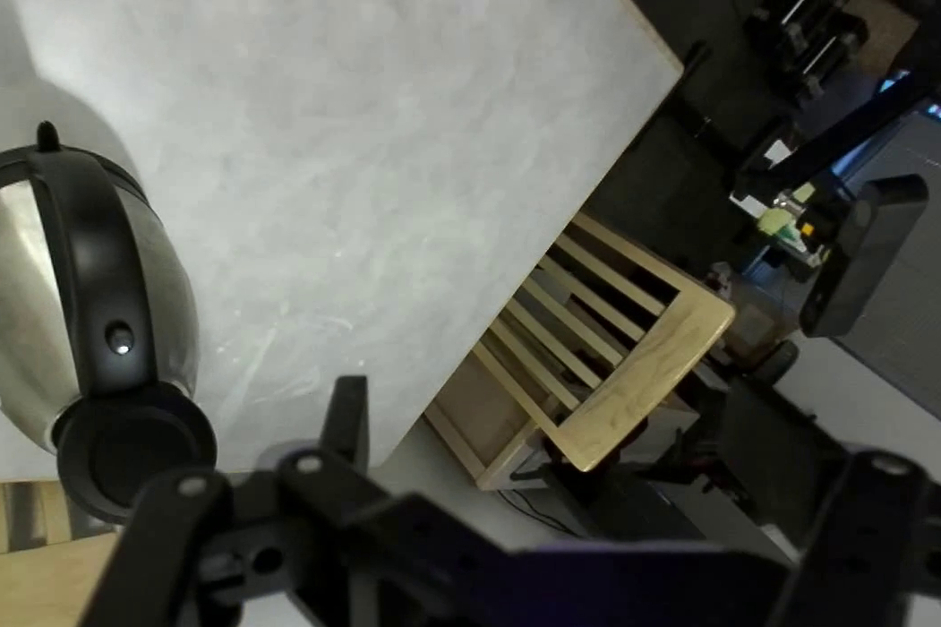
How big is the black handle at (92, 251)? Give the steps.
True size ≈ 14.2 cm
Edges: (68, 150), (126, 390)
Apparent size = √((126 − 68)² + (390 − 150)²) = 247 px
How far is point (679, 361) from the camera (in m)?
1.192
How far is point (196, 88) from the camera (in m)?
0.527
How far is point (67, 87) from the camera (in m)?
0.477
